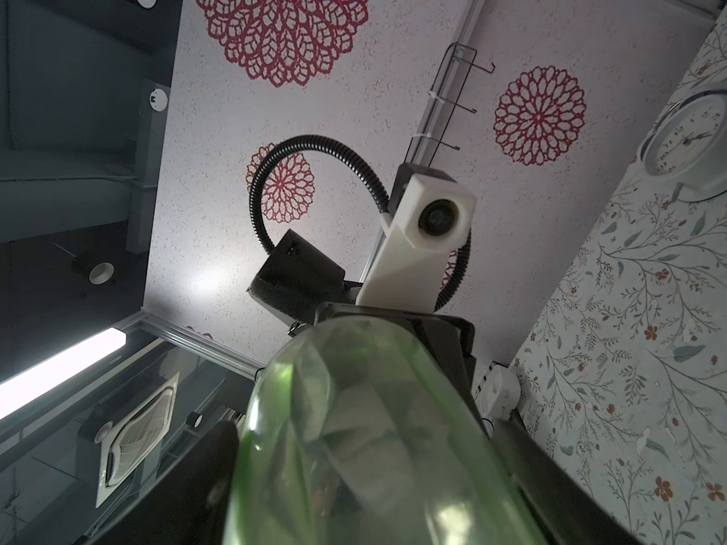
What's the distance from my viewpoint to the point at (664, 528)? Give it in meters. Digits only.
0.296

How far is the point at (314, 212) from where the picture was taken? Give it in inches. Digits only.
28.1

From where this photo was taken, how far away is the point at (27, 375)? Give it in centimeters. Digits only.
60.2

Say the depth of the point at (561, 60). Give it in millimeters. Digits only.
562

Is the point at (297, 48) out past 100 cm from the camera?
nope

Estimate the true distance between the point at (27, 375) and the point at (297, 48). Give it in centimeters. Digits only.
80.6

